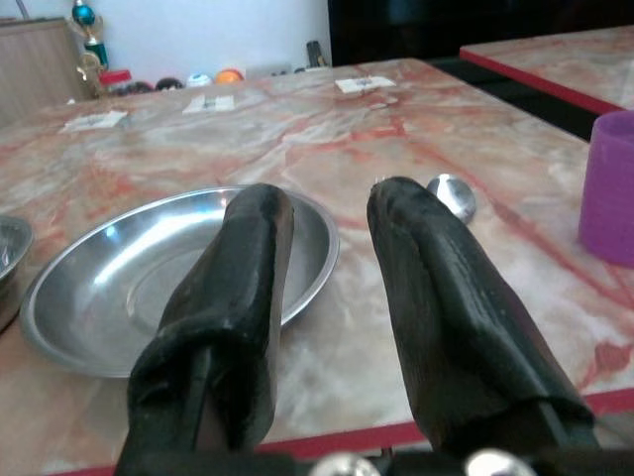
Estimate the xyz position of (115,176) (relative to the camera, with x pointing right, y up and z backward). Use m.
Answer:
(-0.241, 0.071, -0.485)

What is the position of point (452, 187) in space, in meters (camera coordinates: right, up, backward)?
(0.114, 0.038, -0.327)

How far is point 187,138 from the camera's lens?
58.0cm

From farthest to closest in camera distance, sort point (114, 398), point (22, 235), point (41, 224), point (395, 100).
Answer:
1. point (395, 100)
2. point (41, 224)
3. point (22, 235)
4. point (114, 398)

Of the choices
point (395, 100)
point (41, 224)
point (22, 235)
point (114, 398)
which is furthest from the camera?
point (395, 100)

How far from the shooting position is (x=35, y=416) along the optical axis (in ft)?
0.684

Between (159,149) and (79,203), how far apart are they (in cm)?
15.7

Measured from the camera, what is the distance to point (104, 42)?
132.0cm

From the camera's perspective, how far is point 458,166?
0.405 m

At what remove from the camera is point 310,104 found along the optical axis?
2.176ft

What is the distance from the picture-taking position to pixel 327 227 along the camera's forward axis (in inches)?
10.63

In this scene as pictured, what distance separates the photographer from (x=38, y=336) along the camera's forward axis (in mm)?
213

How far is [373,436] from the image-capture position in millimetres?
185

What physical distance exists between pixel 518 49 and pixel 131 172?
78.7 centimetres

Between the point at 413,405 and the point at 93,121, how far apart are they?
2.665 ft

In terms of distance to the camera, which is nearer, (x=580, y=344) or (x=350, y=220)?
(x=580, y=344)

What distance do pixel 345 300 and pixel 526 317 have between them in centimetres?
19.1

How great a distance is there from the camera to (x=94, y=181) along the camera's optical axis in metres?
0.477

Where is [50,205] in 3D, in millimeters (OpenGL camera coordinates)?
(-285, 31, -432)

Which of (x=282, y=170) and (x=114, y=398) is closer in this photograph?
(x=114, y=398)

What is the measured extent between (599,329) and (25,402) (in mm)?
314

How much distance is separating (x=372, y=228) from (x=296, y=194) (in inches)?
8.11

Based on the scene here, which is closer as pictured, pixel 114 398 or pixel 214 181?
pixel 114 398
